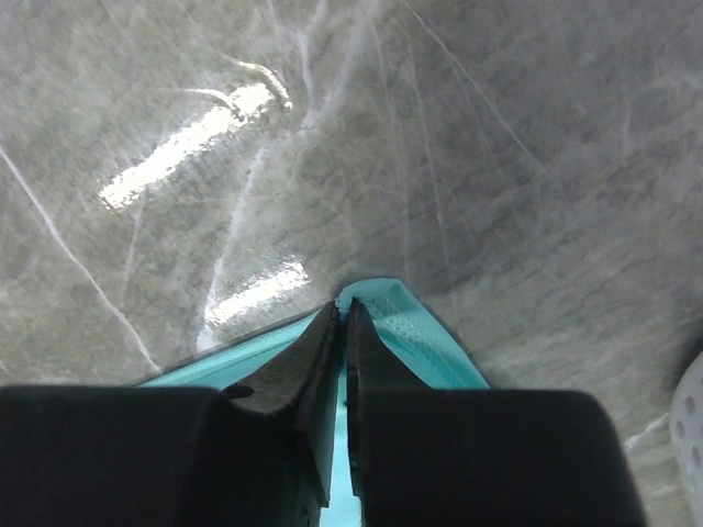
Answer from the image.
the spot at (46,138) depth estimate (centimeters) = 13
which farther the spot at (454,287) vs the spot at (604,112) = spot at (454,287)
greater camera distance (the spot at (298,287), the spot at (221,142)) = spot at (298,287)
